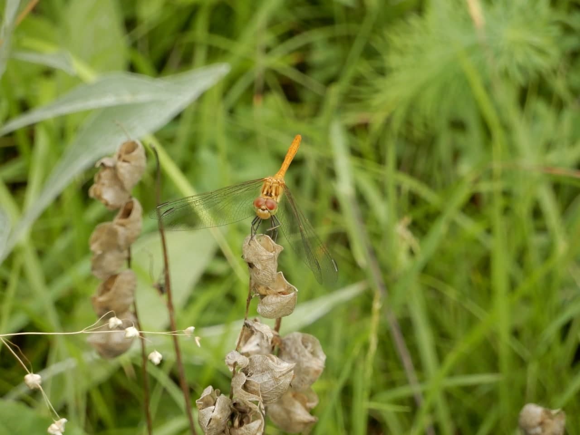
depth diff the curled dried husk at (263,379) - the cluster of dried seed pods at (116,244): -35 millimeters.
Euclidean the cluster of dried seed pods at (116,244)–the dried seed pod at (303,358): 57 millimeters.
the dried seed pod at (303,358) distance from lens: 224 millimeters.
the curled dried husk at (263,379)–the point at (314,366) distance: 19 millimeters.
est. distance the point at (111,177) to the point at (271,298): 56 millimeters.
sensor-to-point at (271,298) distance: 214 millimeters.
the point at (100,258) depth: 246 millimeters.
